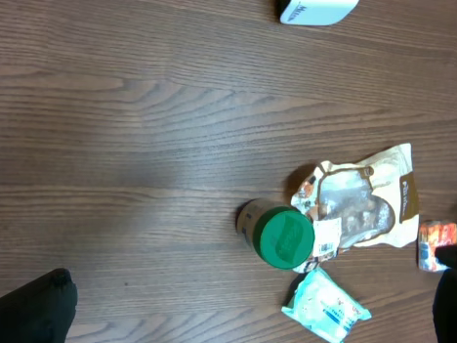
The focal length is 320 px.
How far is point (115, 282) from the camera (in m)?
0.372
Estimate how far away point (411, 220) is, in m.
0.482
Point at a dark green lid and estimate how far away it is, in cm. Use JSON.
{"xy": [284, 237], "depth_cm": 33.8}
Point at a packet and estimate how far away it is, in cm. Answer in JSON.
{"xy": [323, 308], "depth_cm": 43.5}
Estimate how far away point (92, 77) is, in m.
0.347
